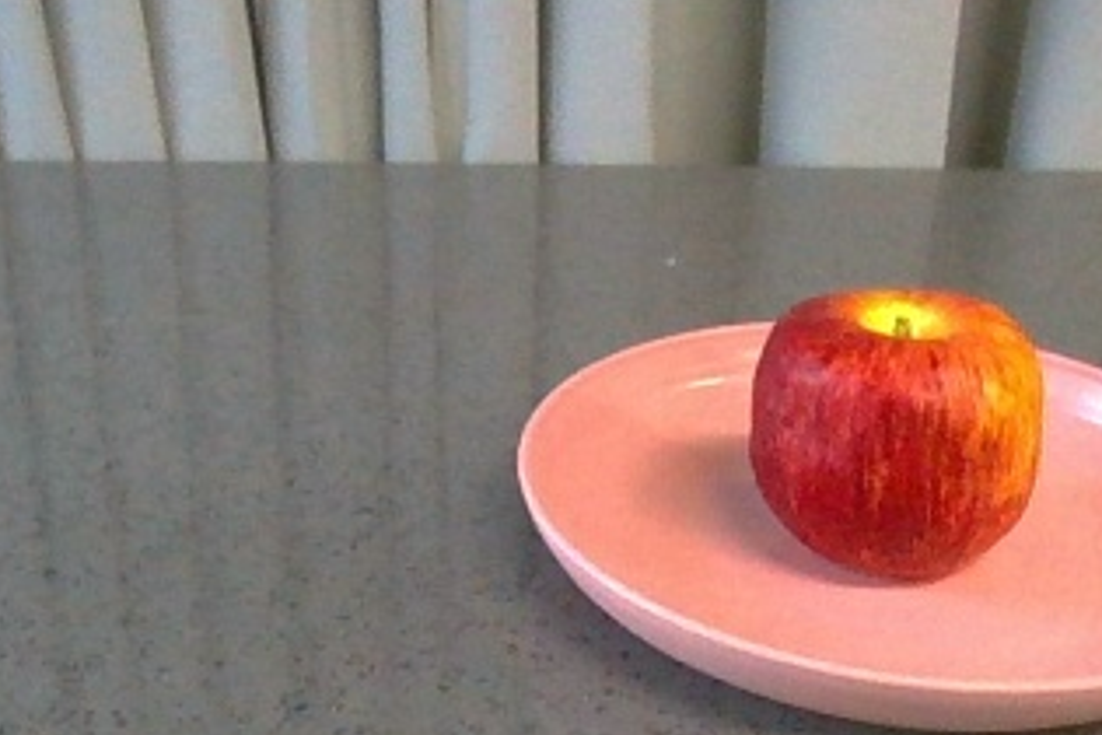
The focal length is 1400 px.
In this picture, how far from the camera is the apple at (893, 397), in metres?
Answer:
The camera is 0.32 metres from the apple at (893, 397).
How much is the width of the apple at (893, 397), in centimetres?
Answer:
7 centimetres wide.
